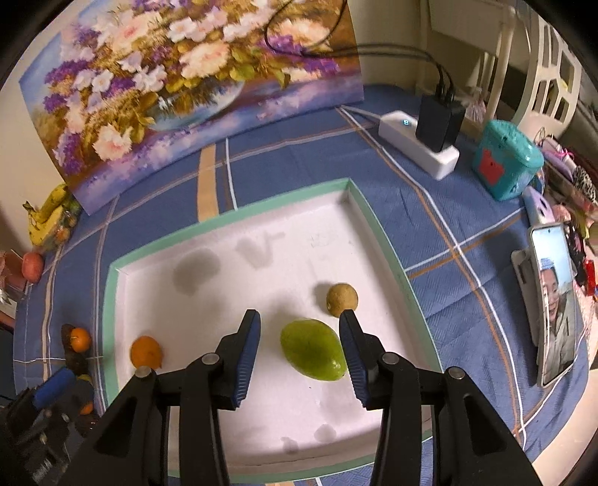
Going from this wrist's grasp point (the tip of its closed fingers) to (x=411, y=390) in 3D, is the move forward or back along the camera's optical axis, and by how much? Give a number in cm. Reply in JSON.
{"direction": "back", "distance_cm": 7.2}

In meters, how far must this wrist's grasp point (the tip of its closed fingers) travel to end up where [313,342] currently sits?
0.02

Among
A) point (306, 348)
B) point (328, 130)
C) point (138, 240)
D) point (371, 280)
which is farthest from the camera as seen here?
point (328, 130)

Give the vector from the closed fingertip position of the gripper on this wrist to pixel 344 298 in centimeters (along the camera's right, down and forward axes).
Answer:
(3.3, -0.7, 3.3)

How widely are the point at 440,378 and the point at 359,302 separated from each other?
116 millimetres

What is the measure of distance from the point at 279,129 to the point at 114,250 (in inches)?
12.19

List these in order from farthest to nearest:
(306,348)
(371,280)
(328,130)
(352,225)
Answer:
(328,130), (352,225), (371,280), (306,348)

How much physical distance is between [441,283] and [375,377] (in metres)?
0.15

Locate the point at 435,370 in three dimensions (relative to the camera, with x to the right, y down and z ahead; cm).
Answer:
(9.9, 8.1, 12.8)

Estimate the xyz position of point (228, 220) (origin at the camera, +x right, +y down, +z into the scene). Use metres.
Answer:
(-0.067, -0.036, 0.215)

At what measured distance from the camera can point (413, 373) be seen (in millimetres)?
65

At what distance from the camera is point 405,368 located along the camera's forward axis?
6.8 centimetres

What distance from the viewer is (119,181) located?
30.9cm

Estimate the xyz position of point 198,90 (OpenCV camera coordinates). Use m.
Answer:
(-0.150, -0.251, 0.255)

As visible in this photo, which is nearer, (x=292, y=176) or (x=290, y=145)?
(x=292, y=176)

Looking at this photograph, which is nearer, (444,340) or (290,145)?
(444,340)

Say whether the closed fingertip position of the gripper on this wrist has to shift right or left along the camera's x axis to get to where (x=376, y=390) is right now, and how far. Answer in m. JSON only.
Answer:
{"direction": "right", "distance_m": 0.025}

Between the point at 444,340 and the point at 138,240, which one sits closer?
the point at 444,340

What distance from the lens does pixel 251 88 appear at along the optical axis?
0.909 ft

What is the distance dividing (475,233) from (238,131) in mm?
364

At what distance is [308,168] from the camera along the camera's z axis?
261mm

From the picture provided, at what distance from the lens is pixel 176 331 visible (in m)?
0.19

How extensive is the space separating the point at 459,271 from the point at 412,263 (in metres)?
0.05

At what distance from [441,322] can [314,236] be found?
0.14 meters

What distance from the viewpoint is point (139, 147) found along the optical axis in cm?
28.5

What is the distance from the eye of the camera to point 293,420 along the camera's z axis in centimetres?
14.6

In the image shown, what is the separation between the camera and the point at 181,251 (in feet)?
0.75
